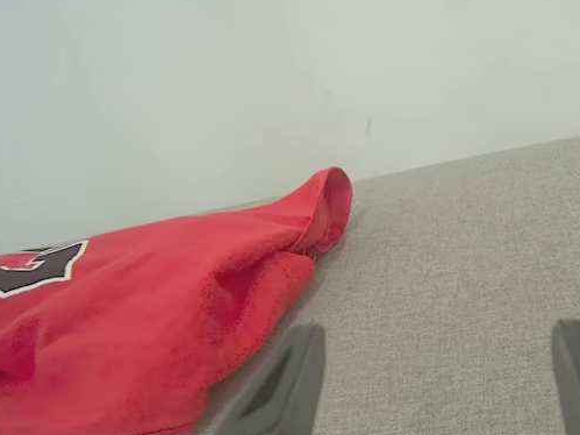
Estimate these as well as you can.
distance from pixel x=208, y=87 to pixel x=356, y=36 (centimeters)? Digits only.
16.3
distance from pixel x=250, y=411 to pixel x=387, y=343 (centimeters)? Digits only.
16.2
distance from pixel x=522, y=132 to pixel x=395, y=350 (centimeters)? Digits only.
42.7
Give the depth of pixel x=208, y=87 relative to the camera. Report lengths in centimeters. Digits only.
66.2
Pixel x=395, y=350 and pixel x=522, y=132: which is further from the camera?
pixel x=522, y=132
Tell me the distance from the camera to pixel x=250, y=411. Report lengths in centimeters. Digits only.
8.9
What's the range from the camera to pixel x=356, y=36 (centimeters)? Digits only.
60.0
Would you say pixel x=111, y=193 sits under 200 centimeters away from the camera?
Yep
